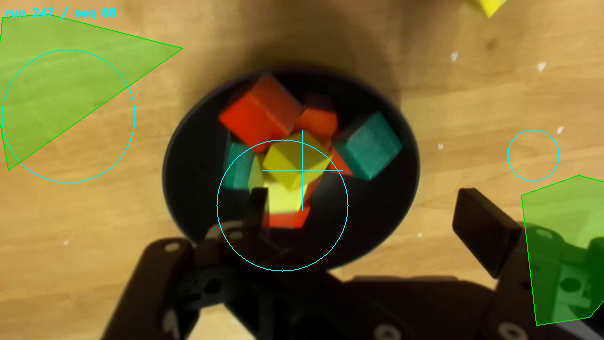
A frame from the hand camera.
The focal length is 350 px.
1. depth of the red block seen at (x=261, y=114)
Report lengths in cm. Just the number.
21.5
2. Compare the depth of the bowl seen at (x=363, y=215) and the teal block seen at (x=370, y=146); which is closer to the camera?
teal block
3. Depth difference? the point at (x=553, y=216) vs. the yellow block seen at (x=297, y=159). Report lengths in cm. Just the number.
14.4
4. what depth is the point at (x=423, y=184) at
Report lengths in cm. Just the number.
32.5
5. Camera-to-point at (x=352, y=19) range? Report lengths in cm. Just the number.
23.5
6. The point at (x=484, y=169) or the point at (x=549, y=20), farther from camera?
point at (x=484, y=169)
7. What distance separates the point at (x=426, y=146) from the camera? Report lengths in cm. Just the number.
30.0
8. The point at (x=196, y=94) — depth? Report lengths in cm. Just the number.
25.6
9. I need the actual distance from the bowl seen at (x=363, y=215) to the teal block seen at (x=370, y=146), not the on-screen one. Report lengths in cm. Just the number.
7.0
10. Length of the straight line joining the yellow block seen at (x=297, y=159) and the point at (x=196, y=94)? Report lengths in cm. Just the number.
9.7
